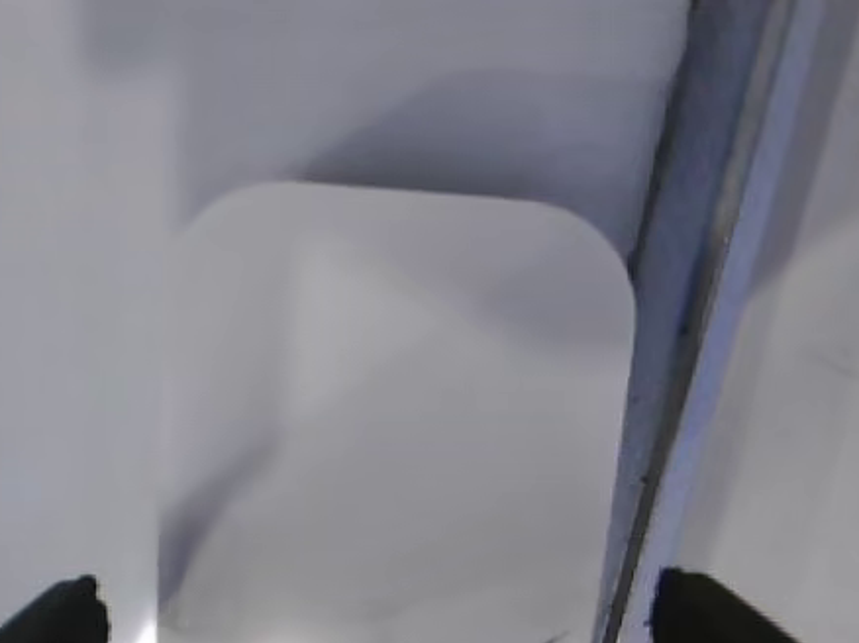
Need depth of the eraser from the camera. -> As far as I can tell, the eraser is 0.141 m from the camera.
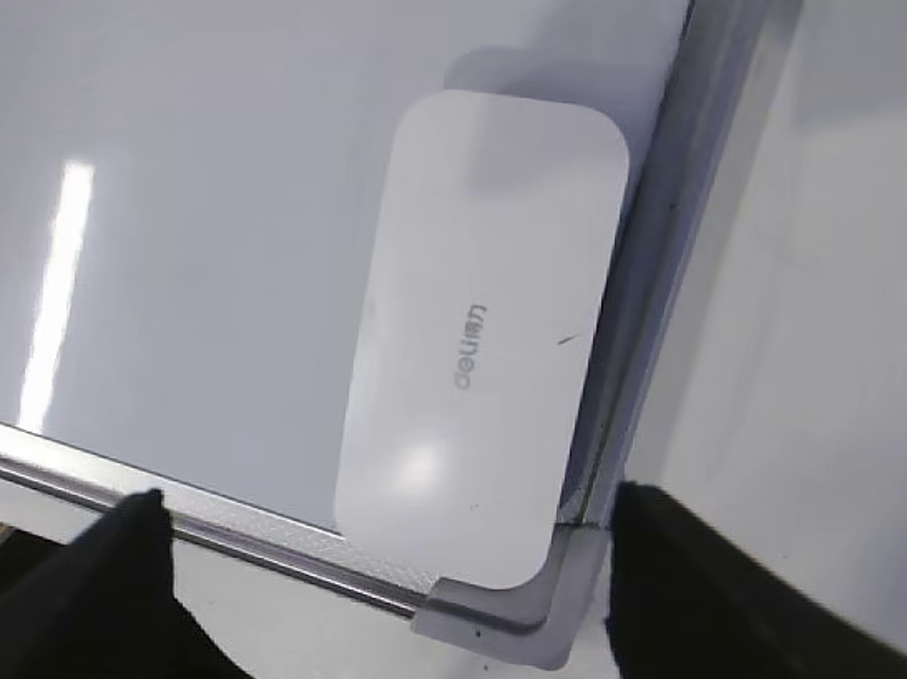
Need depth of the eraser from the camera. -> As far as I can tell, the eraser is 0.221 m from the camera.
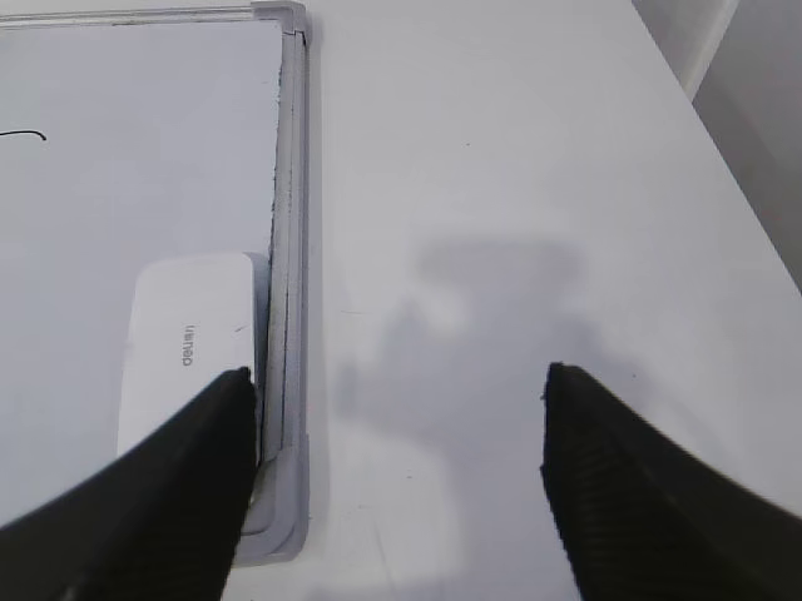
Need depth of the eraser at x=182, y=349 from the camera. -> As far as I can tell, the eraser at x=182, y=349 is 0.292 m from the camera.
